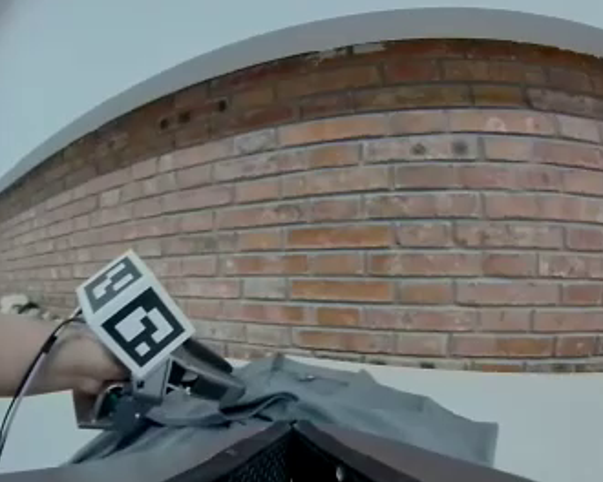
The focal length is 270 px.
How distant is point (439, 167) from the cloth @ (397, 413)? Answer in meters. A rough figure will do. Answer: approx. 0.47m
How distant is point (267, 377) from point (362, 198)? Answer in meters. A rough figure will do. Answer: approx. 0.41m
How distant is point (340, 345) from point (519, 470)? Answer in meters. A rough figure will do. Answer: approx. 0.43m
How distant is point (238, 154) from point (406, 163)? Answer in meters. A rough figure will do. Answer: approx. 0.39m
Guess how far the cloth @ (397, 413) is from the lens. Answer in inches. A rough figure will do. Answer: approx. 13in
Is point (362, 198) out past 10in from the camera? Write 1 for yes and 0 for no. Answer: 1
